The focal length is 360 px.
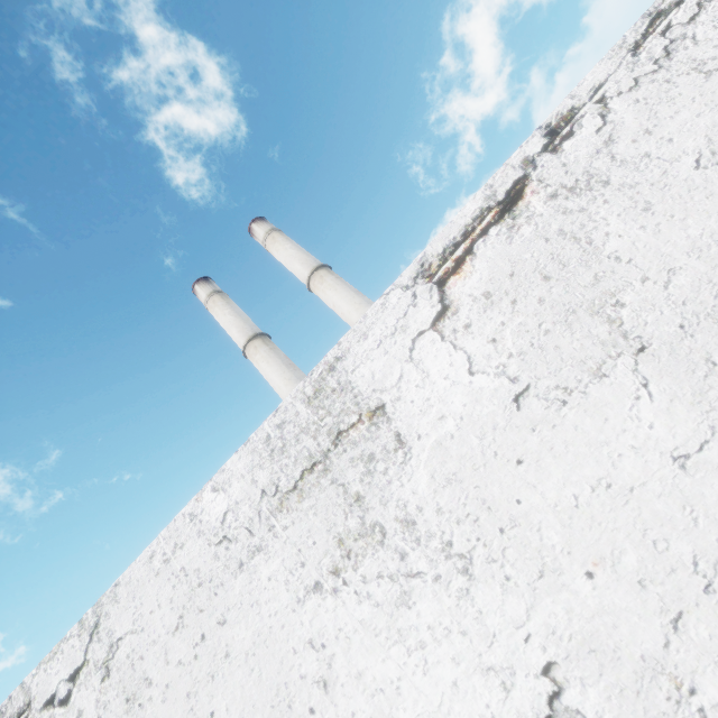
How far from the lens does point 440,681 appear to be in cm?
143

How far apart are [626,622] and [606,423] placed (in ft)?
2.37

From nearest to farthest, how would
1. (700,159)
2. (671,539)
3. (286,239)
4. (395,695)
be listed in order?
(671,539) → (395,695) → (700,159) → (286,239)

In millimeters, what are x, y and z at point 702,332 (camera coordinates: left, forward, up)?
(-1443, 1507, 111)

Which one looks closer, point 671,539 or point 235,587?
point 671,539

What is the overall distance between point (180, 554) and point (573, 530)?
194 cm

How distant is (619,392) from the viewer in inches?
60.5

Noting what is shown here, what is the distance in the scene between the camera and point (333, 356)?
6.64ft

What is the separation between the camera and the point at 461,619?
1.47 metres

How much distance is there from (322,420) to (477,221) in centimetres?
139

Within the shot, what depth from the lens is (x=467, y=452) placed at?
1654mm

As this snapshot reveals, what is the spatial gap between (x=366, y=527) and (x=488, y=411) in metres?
0.80

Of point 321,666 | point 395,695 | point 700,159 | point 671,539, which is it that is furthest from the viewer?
point 700,159

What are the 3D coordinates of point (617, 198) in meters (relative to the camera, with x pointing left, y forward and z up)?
(-1.29, 1.79, 0.80)

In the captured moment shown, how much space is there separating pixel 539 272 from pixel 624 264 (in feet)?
1.19

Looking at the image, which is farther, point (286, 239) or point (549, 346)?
point (286, 239)

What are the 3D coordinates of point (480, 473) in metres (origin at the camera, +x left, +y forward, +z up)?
(-0.55, 1.61, -0.52)

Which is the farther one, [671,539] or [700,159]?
[700,159]

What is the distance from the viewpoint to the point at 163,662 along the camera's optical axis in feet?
5.92

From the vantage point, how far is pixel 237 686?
1664 mm

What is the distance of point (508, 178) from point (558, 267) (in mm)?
621

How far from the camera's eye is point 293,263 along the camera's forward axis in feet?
90.2

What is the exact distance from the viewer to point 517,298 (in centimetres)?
179
